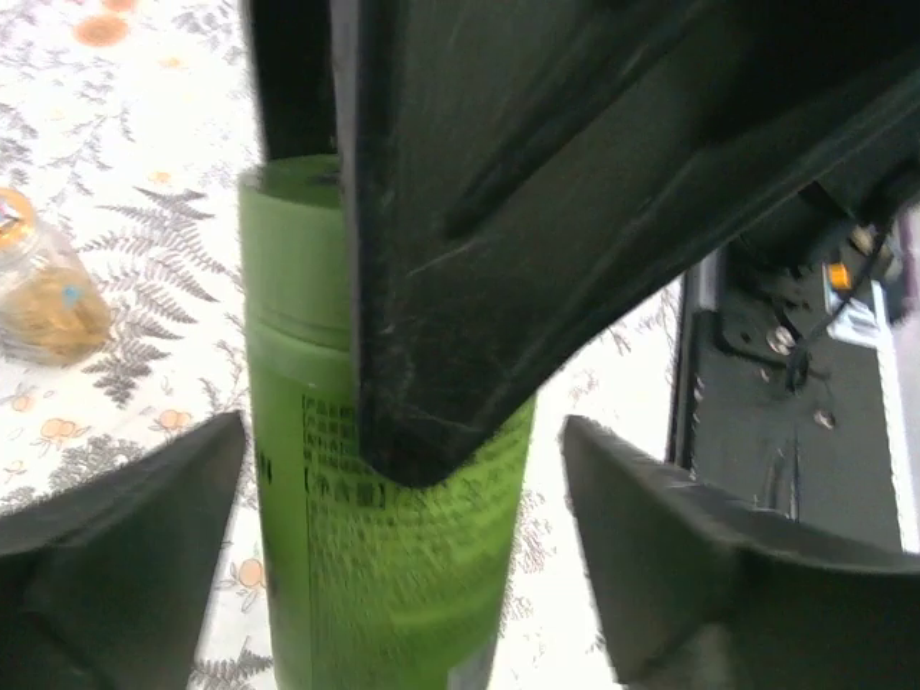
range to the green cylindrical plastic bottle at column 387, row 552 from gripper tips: 6 centimetres
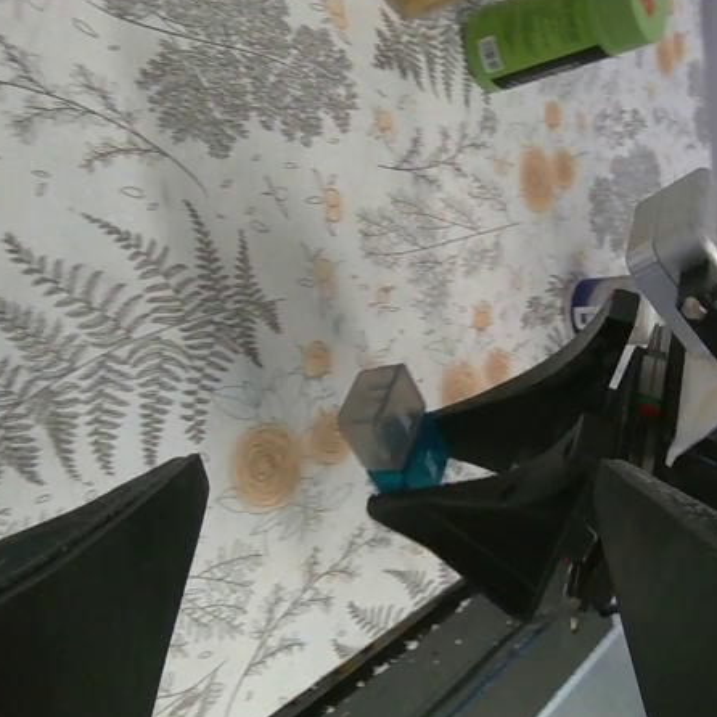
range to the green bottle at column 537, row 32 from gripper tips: 33 centimetres
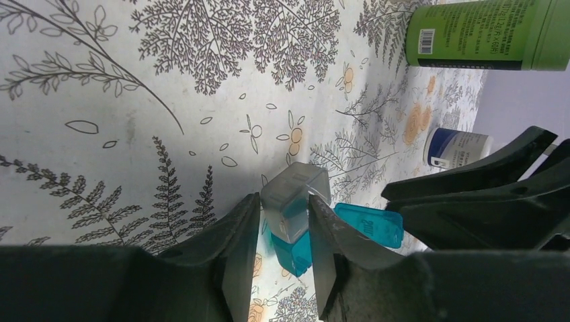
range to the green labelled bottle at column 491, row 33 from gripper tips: 19 centimetres
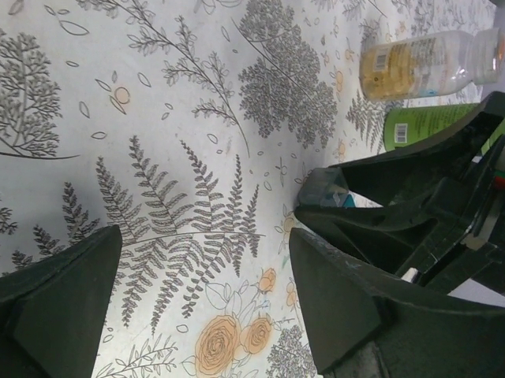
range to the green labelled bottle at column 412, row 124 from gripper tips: 29 centimetres
